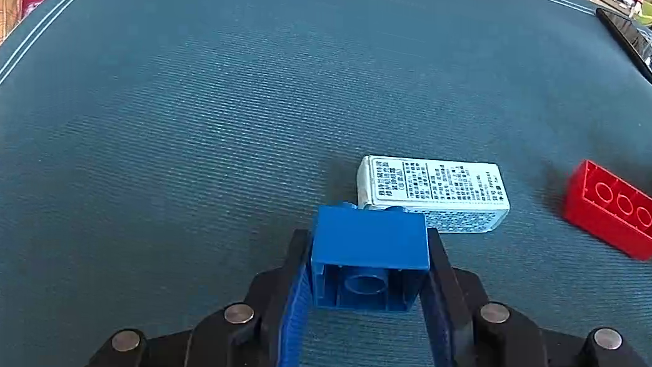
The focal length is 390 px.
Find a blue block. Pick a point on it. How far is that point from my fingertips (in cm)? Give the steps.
Where the fingertips would meet: at (361, 243), depth ≈ 13.1 cm
Blue block: at (369, 259), depth ≈ 9.8 cm
Forward = object depth - fingertip depth = 9.8 - 13.1 = -3.3 cm
Right of the fingertips ≈ 0.2 cm
Down from the fingertips ≈ -0.4 cm
Straight-line distance = sqrt(forward^2 + right^2 + down^2) = sqrt((-3.3)^2 + 0.2^2 + (-0.4)^2) = 3.3 cm
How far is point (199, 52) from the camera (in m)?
0.229
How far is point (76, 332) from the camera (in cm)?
10.4
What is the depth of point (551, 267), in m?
0.164
